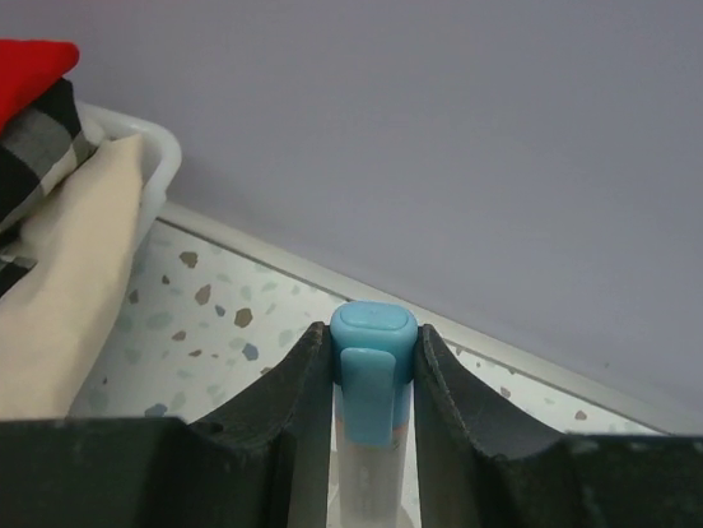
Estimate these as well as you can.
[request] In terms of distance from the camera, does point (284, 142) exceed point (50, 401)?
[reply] yes
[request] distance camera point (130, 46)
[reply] 379 millimeters
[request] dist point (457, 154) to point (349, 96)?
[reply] 82 millimeters
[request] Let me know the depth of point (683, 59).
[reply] 239 millimeters
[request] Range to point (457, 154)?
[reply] 334 millimeters
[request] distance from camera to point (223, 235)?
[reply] 482 millimeters
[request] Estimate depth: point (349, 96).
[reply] 334 millimeters
